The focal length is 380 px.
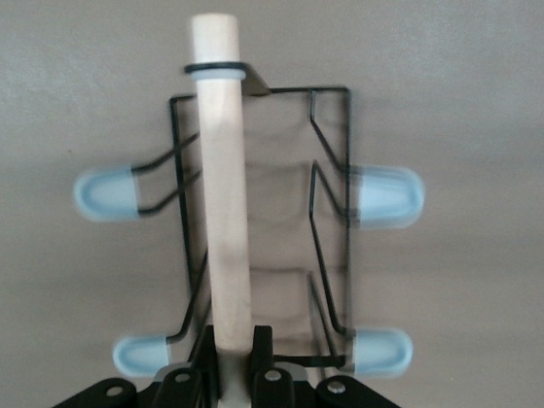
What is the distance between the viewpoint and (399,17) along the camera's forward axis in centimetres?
26.1

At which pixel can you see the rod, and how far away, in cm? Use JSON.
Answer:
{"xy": [222, 212], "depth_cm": 12.3}

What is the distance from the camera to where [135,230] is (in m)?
0.307

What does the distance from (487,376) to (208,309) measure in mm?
246

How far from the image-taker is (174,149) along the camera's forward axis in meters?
0.289

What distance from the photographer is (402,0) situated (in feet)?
0.846

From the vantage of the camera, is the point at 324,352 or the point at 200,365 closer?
the point at 200,365

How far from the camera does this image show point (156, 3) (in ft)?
0.868

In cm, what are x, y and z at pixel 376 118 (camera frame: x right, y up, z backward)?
(7.6, 6.3, -27.8)

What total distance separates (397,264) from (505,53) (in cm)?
17.0

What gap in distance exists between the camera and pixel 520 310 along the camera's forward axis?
309 millimetres

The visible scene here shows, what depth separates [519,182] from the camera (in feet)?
0.934

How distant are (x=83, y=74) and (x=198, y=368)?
24.7cm

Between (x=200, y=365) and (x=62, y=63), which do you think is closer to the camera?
(x=200, y=365)

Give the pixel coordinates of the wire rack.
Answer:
[328,212]

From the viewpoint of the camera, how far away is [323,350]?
325mm

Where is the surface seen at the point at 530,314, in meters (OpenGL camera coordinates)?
(0.211, -0.090, -0.310)

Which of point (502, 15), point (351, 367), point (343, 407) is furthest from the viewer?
point (351, 367)

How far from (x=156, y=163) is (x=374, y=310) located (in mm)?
214
